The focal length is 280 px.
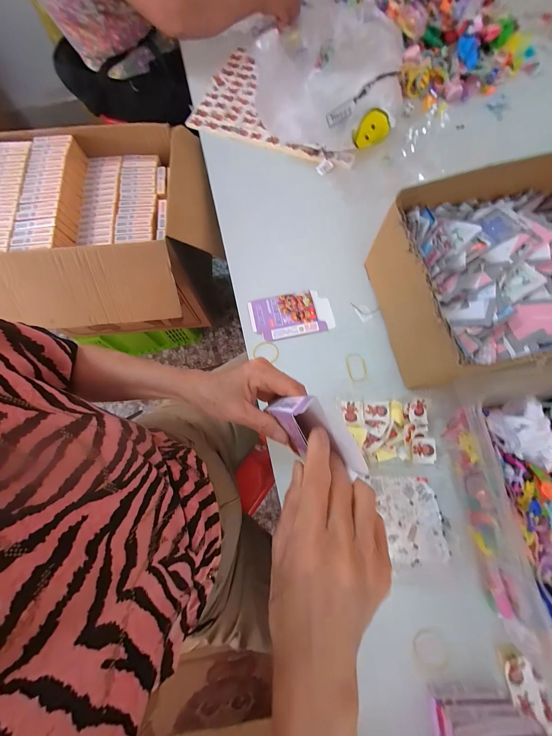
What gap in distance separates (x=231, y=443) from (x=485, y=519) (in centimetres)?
42.5

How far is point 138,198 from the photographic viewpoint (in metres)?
0.68

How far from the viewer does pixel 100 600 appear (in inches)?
8.43

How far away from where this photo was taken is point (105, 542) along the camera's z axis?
9.86 inches

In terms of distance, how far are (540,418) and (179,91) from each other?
111.8cm

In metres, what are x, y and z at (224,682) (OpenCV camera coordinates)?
(-0.110, 0.671, 0.627)

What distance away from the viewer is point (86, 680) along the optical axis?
0.626 feet

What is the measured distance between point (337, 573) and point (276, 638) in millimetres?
65

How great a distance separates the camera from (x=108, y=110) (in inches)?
31.62

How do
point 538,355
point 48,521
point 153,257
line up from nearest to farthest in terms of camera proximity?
point 48,521
point 538,355
point 153,257

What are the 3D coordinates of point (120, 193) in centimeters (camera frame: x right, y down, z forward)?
(-40.2, -45.3, 68.7)

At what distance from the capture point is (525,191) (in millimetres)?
432

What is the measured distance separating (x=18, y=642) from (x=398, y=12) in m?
1.19

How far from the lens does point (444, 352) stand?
0.33 m

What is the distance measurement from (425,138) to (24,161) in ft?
3.05

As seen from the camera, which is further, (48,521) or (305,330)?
(305,330)

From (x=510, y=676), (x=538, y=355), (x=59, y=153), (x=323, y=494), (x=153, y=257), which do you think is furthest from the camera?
(x=59, y=153)

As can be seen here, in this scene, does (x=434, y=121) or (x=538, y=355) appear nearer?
(x=538, y=355)

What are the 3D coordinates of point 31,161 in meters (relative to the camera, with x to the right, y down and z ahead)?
(-0.586, -0.497, 0.633)

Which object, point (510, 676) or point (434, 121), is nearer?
point (510, 676)

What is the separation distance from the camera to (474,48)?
2.098ft

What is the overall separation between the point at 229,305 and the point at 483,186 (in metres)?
1.07

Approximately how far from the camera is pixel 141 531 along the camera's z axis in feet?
0.94
